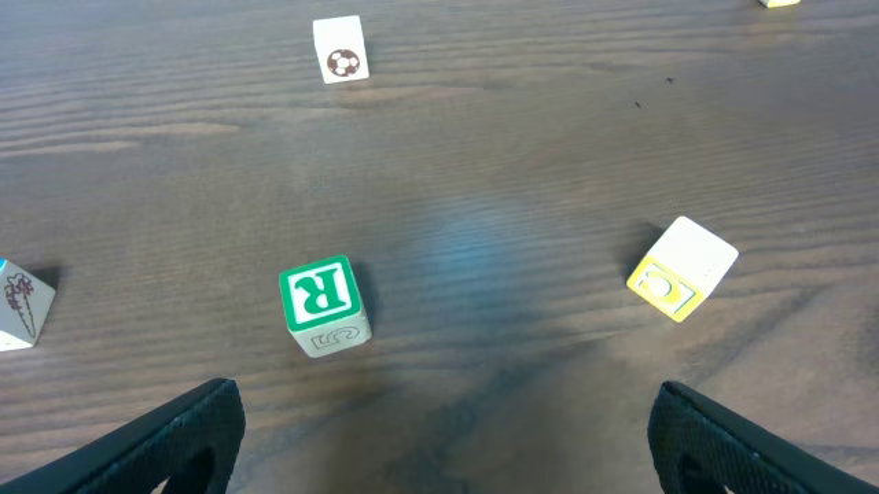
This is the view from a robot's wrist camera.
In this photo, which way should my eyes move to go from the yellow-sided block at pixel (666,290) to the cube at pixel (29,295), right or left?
Left

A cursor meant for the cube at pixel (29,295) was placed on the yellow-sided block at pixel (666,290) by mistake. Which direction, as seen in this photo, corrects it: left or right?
Left

